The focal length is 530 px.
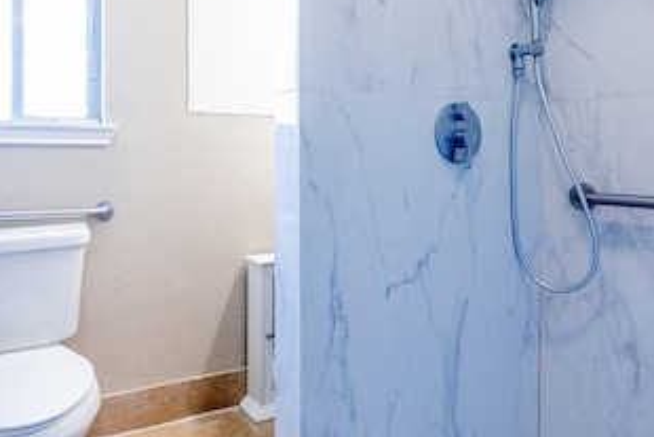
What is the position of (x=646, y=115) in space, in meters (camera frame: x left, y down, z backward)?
(-0.79, -0.26, -1.34)

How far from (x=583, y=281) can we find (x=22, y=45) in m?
2.02

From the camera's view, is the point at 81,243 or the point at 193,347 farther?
the point at 193,347

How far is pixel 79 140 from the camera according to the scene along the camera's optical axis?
1.84 m

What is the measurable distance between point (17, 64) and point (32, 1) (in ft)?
0.83

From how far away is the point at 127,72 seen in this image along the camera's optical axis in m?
1.92

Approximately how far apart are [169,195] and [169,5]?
0.75m

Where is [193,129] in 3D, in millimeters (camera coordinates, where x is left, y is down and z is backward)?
(550, -368, -2091)

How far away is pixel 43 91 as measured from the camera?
1.92m

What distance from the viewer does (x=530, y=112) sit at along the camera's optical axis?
5.09ft

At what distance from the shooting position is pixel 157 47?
77.7 inches

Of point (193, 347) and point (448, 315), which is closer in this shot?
point (448, 315)

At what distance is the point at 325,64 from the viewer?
3.91ft

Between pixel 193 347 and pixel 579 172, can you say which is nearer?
pixel 579 172

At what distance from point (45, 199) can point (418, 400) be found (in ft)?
4.62

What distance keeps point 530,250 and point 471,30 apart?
66 centimetres

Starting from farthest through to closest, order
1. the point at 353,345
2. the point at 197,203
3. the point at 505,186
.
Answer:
1. the point at 197,203
2. the point at 505,186
3. the point at 353,345

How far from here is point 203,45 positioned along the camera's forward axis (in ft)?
6.78

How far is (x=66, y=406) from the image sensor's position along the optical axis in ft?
4.32

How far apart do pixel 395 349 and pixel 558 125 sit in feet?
2.60

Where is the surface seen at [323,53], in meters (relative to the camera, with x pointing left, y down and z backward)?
(0.01, -0.38, -1.19)

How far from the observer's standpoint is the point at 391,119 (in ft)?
4.25

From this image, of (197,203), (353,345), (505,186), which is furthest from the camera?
(197,203)
